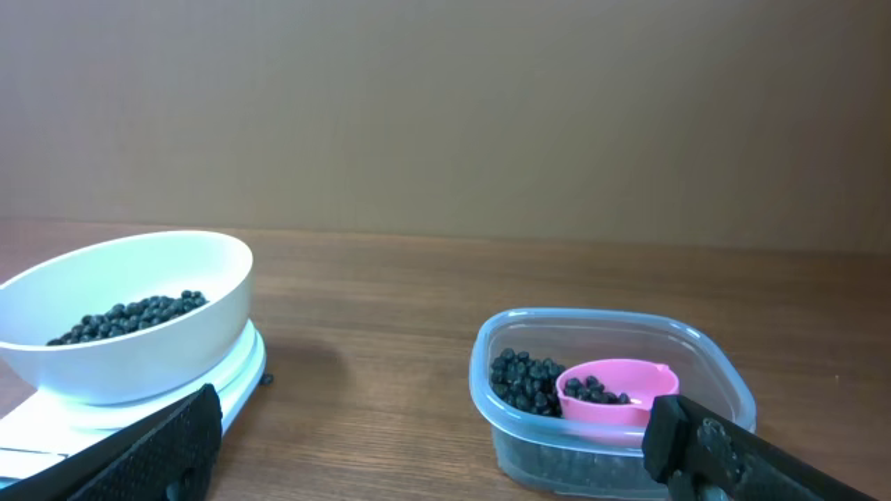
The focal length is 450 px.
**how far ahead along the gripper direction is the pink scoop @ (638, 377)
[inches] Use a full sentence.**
Ignoring sideways offset, the pink scoop @ (638, 377) is ahead of the fingertips along the approach axis by 7.0 in.

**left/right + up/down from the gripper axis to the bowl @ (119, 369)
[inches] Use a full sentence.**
It's 7.6 in left and 4.1 in down in the gripper's frame.

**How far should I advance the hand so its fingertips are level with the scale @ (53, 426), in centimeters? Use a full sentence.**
Along the tool axis, the scale @ (53, 426) sits beyond the tool tip by 14.9 cm.

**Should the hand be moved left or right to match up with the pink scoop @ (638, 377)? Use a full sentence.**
With respect to the fingers, the pink scoop @ (638, 377) is located on the right.

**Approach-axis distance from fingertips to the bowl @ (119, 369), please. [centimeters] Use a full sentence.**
Projected onto the approach axis, the distance from the fingertips to the bowl @ (119, 369) comes to 14.0 cm.

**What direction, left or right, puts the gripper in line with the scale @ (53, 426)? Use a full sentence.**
Horizontally, the scale @ (53, 426) is offset from the gripper to the left.

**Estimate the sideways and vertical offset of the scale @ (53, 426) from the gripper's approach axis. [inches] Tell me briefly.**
The gripper should go 10.2 in left and 6.3 in down.

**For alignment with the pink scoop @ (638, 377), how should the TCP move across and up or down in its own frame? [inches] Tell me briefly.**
Go 5.4 in right and 5.5 in down.

